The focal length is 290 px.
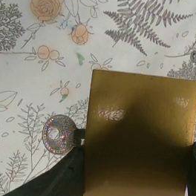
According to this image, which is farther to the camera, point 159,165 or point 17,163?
point 17,163

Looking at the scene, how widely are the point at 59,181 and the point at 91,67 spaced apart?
210mm

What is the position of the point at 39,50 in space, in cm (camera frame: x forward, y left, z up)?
(28.9, 5.5, 4.5)

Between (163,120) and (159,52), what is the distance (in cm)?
19.2

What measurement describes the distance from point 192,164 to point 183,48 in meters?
0.216

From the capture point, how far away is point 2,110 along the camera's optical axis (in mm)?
289

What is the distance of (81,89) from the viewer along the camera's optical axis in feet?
0.981

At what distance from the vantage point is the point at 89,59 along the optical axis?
0.297 m

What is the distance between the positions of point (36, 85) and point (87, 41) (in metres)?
0.065

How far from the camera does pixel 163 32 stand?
1.009 ft

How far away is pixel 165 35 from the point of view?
30.8 centimetres

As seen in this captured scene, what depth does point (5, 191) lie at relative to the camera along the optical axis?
0.297 metres

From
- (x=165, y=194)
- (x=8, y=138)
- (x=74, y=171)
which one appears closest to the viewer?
(x=74, y=171)

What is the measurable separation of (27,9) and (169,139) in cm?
20.7

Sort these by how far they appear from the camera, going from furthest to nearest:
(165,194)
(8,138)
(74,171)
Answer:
(8,138), (165,194), (74,171)

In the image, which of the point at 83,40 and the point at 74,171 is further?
the point at 83,40

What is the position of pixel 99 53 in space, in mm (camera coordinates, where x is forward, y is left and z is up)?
(298, -2, 45)

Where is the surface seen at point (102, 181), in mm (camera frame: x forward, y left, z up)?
(136, -2, -39)

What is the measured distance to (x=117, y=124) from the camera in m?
0.132

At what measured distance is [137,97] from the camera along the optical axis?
13.1cm

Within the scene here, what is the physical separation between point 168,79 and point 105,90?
2.9 cm

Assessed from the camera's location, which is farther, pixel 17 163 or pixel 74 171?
pixel 17 163

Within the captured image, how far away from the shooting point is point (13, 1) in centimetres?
28.1
